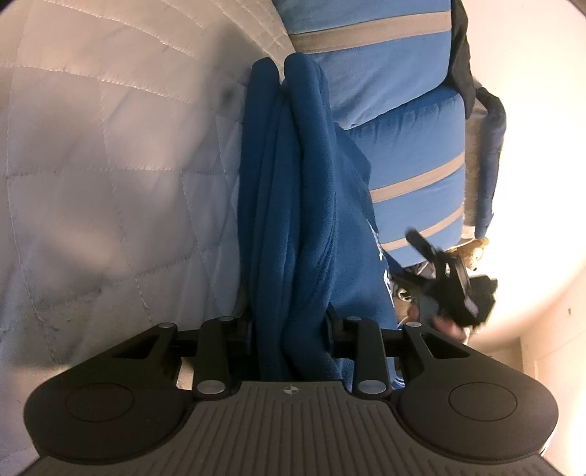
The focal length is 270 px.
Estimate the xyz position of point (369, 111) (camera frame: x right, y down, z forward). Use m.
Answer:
(0.148, -0.251, 0.454)

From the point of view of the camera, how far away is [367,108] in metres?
0.443

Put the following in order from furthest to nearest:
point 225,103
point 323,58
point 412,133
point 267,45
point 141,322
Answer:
point 412,133 → point 323,58 → point 267,45 → point 225,103 → point 141,322

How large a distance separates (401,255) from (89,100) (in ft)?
2.799

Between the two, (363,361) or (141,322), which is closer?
(363,361)

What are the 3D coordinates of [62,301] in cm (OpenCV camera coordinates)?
(-7.7, 1.9, 6.5)

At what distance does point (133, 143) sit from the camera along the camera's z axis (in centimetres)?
10.0

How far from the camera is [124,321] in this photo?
8.8cm

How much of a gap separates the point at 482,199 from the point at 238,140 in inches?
34.26

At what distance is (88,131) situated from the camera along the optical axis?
0.077m

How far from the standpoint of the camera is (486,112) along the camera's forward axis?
54.3cm

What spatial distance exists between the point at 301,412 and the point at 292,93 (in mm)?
189

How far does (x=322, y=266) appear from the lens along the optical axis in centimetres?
13.3

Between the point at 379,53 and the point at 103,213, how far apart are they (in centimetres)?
45.3

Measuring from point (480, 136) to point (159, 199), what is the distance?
2.653ft

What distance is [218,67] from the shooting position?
0.167 metres

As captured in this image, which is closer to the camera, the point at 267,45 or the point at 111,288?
the point at 111,288

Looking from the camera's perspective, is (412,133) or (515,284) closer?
(412,133)

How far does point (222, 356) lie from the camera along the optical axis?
0.243ft

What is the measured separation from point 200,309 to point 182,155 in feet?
0.267

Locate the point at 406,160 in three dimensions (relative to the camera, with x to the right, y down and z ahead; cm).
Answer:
(25.4, -18.5, 54.2)

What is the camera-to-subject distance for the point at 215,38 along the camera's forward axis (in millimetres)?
164

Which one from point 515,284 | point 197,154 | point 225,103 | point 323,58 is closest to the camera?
point 197,154
